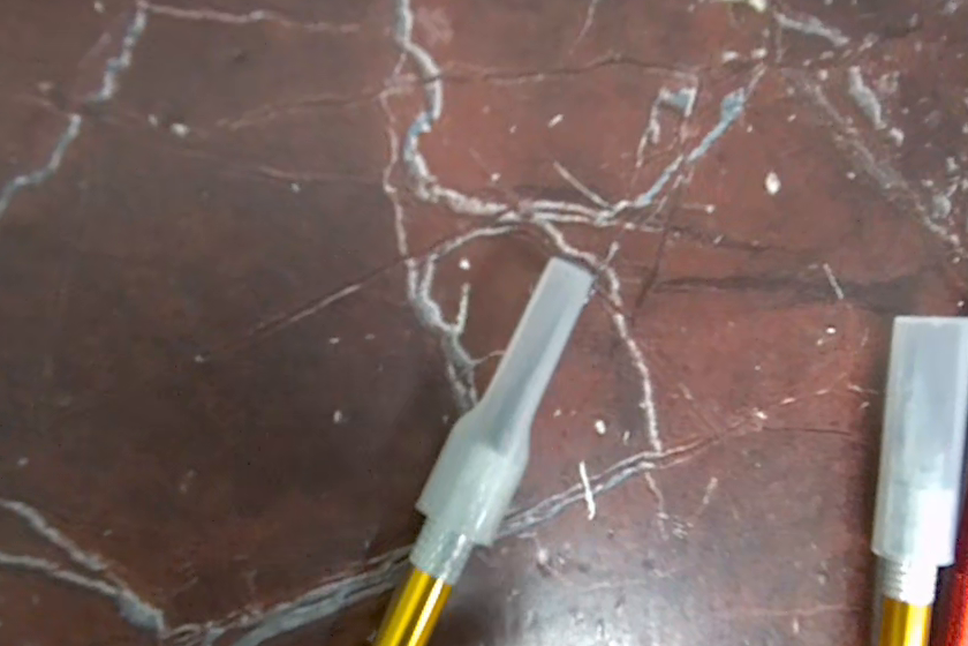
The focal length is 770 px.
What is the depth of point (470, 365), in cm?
12.2
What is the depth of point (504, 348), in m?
0.123
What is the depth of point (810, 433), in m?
0.139
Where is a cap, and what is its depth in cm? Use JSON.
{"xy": [469, 488], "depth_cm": 12.0}
